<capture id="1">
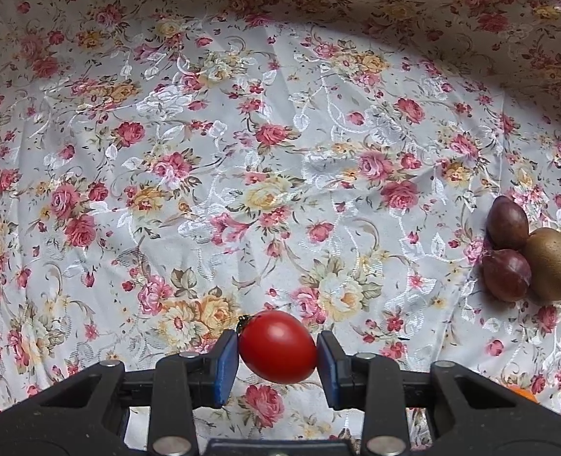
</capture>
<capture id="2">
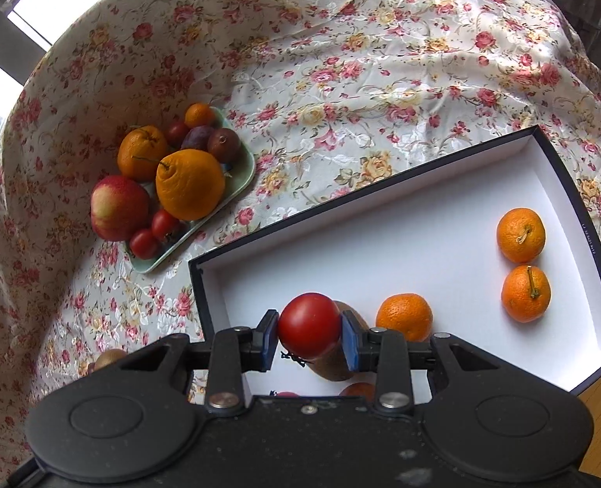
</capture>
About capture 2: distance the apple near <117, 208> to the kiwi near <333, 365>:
24.7 centimetres
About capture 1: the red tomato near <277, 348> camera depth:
12.9 centimetres
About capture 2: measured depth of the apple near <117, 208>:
25.0 centimetres
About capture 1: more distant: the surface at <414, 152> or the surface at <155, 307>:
the surface at <414, 152>
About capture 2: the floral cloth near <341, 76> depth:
27.9 centimetres
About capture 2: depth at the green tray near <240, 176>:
27.7 centimetres
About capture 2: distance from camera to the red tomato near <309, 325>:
12.0 centimetres
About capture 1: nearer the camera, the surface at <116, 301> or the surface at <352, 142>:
the surface at <116, 301>
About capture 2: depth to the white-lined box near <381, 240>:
22.3 centimetres
